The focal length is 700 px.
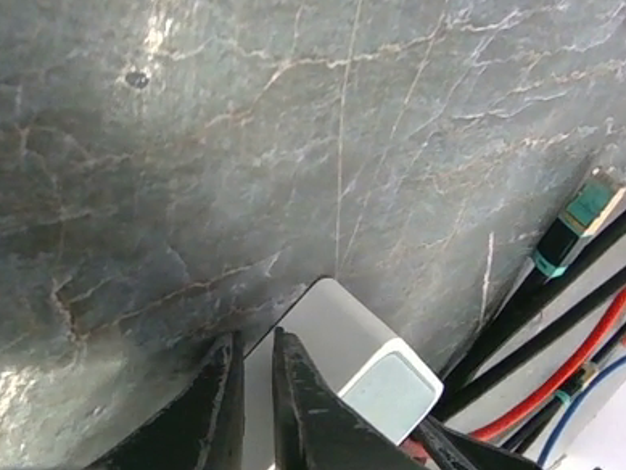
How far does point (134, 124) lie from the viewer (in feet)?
0.311

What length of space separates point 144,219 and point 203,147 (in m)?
0.015

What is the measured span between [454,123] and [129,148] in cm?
8.6

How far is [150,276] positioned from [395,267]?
0.084 m

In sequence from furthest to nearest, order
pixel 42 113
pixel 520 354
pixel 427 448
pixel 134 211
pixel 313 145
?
pixel 520 354
pixel 427 448
pixel 313 145
pixel 134 211
pixel 42 113

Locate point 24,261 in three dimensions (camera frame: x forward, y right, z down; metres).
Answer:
(0.095, -0.041, 0.004)

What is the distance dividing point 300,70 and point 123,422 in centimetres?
7.9

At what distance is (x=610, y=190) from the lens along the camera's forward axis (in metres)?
0.258

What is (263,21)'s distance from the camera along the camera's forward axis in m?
0.101

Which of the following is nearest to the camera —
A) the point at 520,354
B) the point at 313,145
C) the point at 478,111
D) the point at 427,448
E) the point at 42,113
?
the point at 42,113

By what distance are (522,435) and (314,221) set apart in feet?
1.303

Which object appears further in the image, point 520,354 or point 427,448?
point 520,354

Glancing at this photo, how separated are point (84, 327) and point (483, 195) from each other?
0.123 meters

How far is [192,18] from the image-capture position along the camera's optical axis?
0.300ft

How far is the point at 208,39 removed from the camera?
95 mm

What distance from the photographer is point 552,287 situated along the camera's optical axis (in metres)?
0.283

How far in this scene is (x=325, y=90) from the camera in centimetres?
12.0

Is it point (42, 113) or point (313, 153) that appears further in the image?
point (313, 153)

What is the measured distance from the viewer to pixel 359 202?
0.151 m

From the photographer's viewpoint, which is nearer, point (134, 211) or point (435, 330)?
point (134, 211)

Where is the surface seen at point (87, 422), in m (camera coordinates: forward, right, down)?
(0.129, -0.043, 0.036)

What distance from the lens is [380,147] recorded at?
14.4cm

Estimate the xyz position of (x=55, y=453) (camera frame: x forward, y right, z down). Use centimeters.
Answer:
(12.8, -4.9, 4.1)
